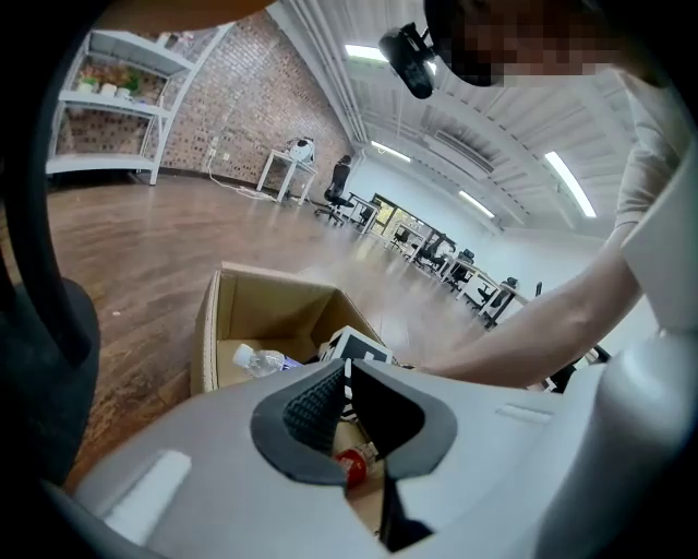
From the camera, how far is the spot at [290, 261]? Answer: 35.7 in
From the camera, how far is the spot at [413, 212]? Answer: 172.3 in
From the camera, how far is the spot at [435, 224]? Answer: 169.4 in
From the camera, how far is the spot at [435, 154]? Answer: 121.8 in
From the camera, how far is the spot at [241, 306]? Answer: 12.4 in
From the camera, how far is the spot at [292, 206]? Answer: 102.8 in
